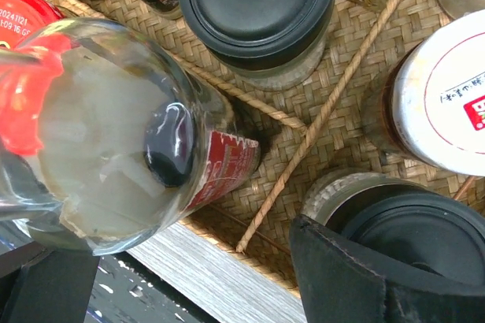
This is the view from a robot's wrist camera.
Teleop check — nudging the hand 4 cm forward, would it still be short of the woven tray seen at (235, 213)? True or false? True
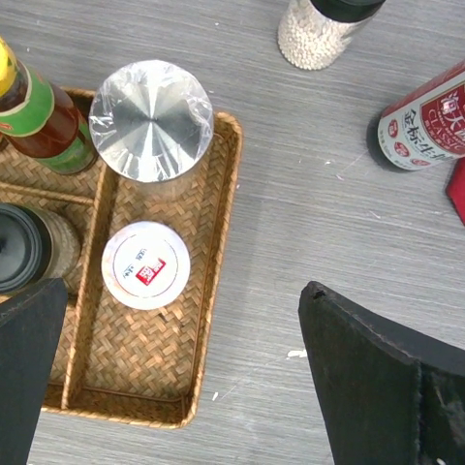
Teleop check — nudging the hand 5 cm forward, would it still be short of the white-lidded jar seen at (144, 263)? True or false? True
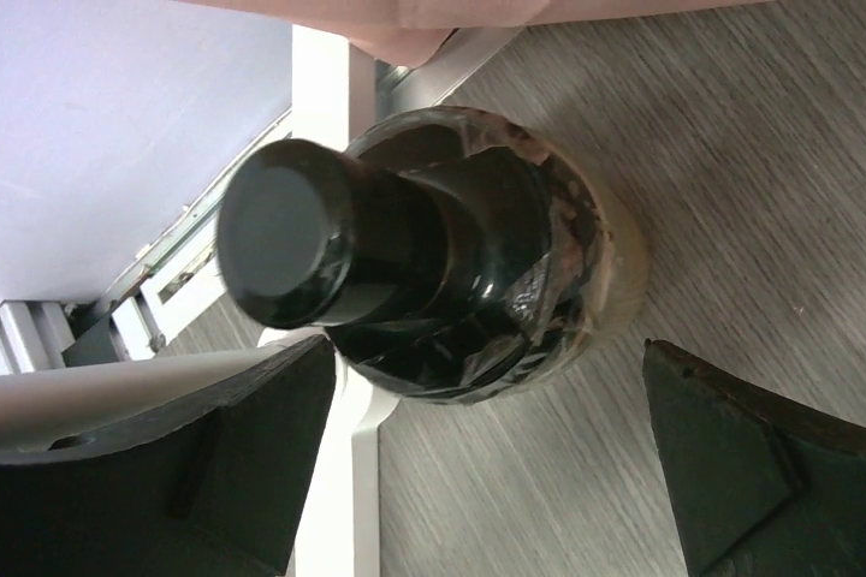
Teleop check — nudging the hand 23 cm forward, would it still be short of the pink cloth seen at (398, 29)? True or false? False
